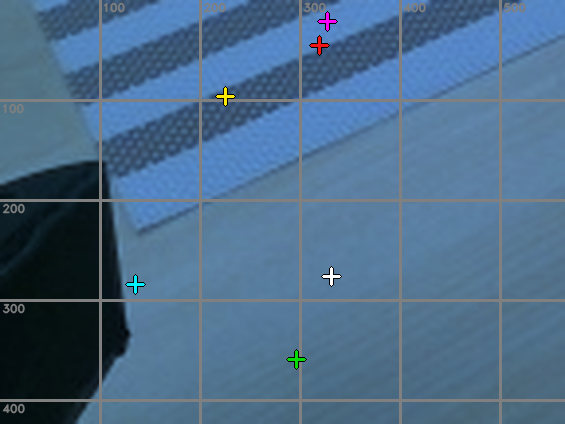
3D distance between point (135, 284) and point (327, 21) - 8 cm
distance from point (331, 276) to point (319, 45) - 6 cm
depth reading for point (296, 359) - 17 cm
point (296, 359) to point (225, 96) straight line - 7 cm
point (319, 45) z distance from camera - 21 cm
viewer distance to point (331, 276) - 18 cm
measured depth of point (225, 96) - 20 cm
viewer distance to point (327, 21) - 21 cm
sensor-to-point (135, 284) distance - 18 cm
